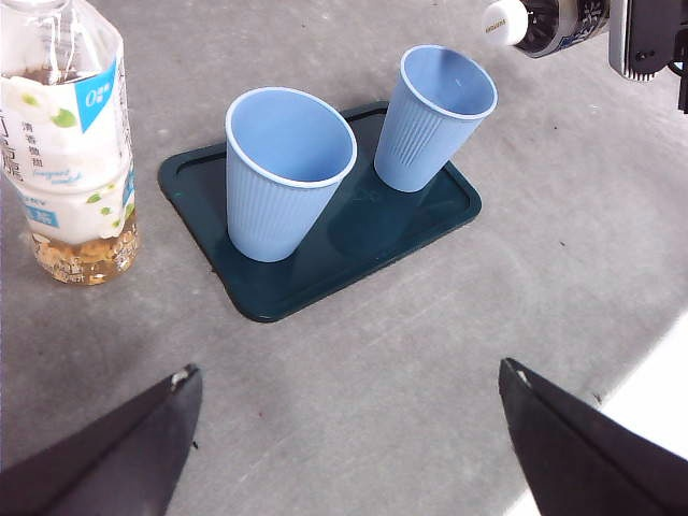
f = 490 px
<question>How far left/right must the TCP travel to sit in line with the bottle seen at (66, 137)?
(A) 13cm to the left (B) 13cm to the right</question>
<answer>A</answer>
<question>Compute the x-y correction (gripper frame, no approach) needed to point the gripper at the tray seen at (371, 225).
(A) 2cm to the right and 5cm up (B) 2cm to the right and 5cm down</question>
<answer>B</answer>
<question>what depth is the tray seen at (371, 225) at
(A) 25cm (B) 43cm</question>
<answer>B</answer>
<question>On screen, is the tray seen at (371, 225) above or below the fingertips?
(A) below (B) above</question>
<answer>B</answer>
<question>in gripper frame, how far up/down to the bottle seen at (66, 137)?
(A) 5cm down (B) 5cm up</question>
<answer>B</answer>
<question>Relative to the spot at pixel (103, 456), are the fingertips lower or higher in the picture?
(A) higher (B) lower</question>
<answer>A</answer>
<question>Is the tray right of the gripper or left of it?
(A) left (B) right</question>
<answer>B</answer>
